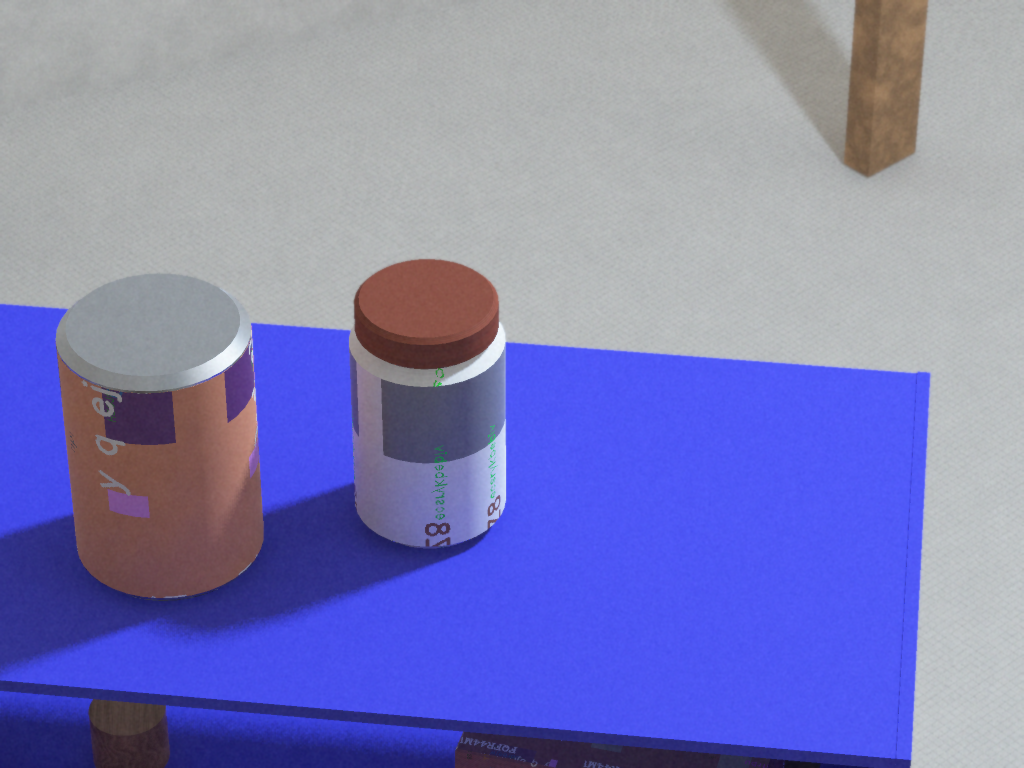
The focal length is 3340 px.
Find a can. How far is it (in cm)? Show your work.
Pixel: (161, 435)
Edges: (150, 274), (169, 600)
Size in pixels = √((169 - 150)² + (600 - 274)²) = 327 px
Physical size ≈ 12.7 cm
Depth = focal length · physical size / size in pixels = 3340 · 12.7 / 327 = 129.7 cm
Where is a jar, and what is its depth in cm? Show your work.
Pixel: (428, 403)
Edges: (424, 259), (432, 547)
Size in pixels = √((432 - 424)² + (547 - 259)²) = 288 px
Physical size ≈ 11.4 cm
Depth = focal length · physical size / size in pixels = 3340 · 11.4 / 288 = 132.2 cm
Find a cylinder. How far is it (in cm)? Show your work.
Pixel: (128, 734)
Edges: (91, 733), (167, 733)
Size in pixels = 167 - 91 = 76 px
Physical size ≈ 3.3 cm
Depth = focal length · physical size / size in pixels = 3340 · 3.3 / 76 = 145.0 cm
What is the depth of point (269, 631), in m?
1.291
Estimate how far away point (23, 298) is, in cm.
387.0
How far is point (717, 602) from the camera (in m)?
1.304
